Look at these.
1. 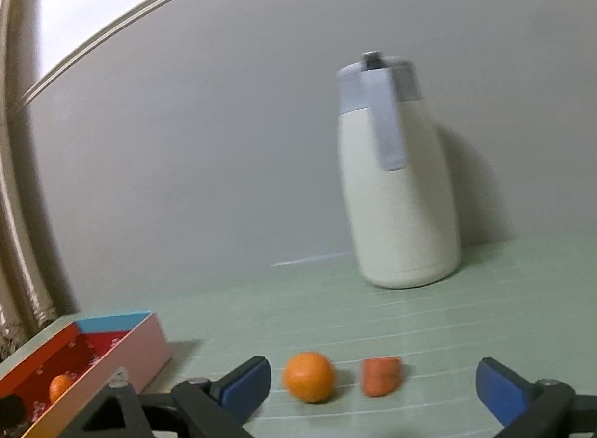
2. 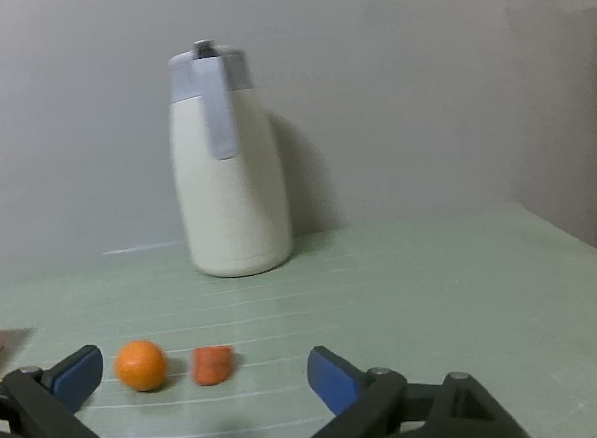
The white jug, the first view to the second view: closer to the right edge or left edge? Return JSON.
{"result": "left edge"}
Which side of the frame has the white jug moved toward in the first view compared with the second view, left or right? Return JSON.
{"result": "right"}
